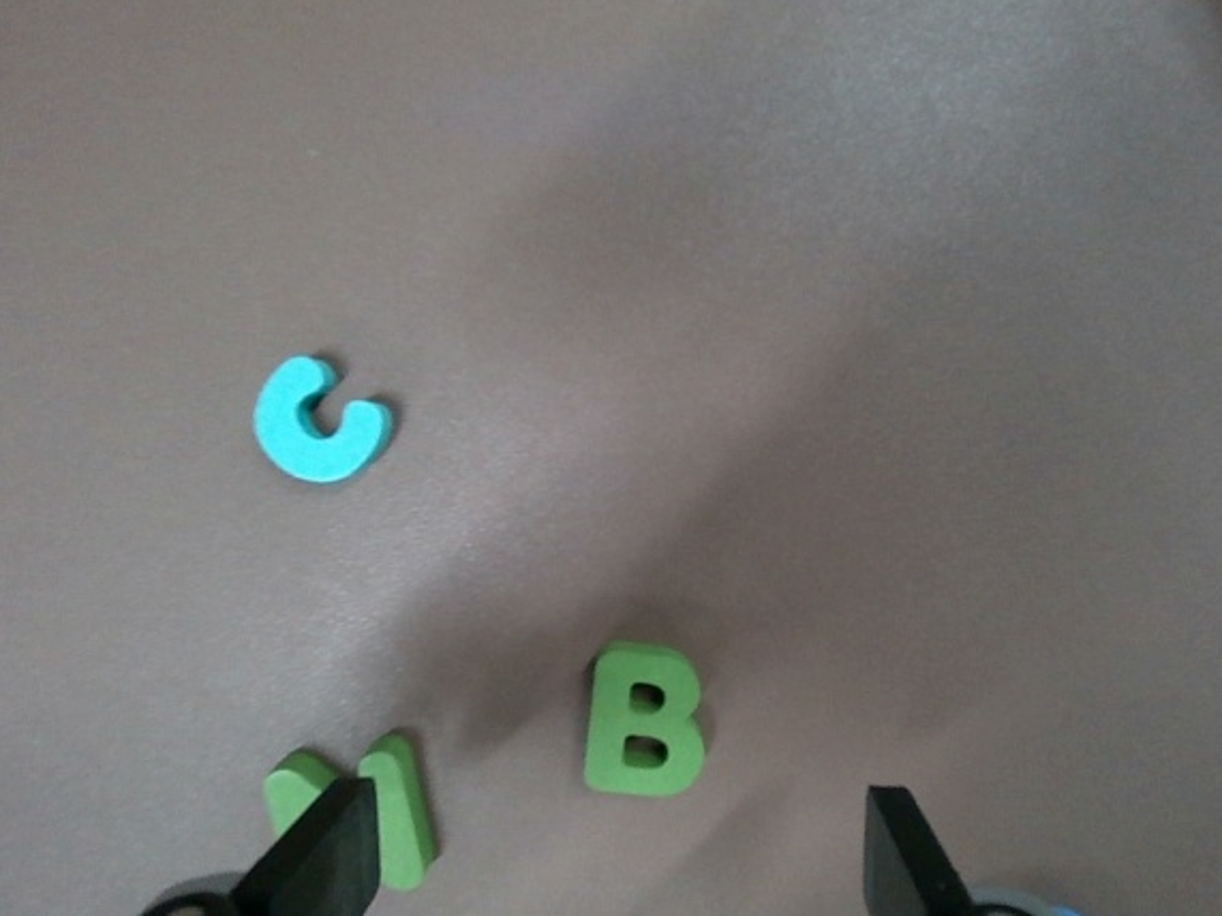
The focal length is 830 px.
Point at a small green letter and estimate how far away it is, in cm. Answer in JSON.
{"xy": [647, 747], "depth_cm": 18.1}
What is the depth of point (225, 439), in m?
0.171
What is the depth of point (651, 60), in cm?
16.6
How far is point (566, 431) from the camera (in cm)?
17.4
